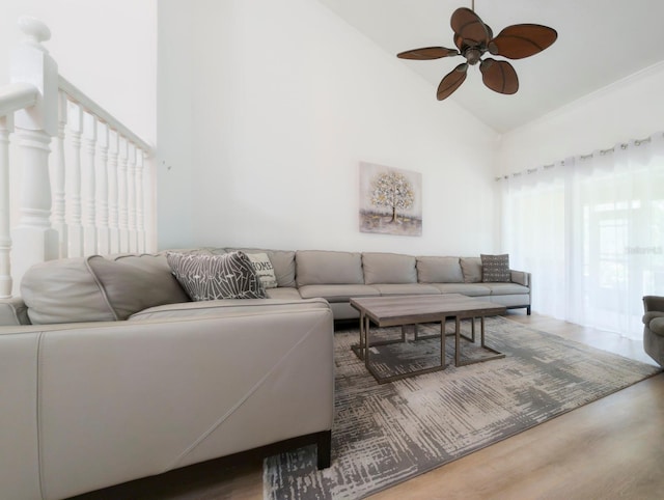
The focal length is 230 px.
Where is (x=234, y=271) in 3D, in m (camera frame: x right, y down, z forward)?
(-0.42, 0.09, 1.02)

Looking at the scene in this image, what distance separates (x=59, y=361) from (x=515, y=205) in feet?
16.1

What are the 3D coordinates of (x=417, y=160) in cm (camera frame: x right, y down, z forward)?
(132, -138, 358)

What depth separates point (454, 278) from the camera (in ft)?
11.1

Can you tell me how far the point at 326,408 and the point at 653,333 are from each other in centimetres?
246

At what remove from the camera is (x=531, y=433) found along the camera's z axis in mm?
1090

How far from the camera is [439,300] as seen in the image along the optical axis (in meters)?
1.99

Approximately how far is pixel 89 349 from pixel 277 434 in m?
0.61

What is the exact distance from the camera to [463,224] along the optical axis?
3.90 metres

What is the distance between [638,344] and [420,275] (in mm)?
2022

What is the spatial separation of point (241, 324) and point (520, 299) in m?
3.73

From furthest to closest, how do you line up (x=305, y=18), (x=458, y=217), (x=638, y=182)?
(x=458, y=217) > (x=305, y=18) > (x=638, y=182)

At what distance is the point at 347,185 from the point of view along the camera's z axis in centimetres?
321

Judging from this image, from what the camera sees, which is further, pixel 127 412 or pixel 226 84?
pixel 226 84

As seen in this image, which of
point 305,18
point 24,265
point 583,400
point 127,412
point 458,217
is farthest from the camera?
point 458,217

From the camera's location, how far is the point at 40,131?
931 mm

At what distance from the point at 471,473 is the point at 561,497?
0.90 ft

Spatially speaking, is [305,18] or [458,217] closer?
[305,18]

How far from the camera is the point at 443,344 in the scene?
1.62 metres

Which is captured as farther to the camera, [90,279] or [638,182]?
[638,182]

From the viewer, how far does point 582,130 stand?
293cm

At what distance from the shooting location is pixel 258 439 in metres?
0.77

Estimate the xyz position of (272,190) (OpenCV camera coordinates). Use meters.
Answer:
(-0.74, -0.74, 2.88)
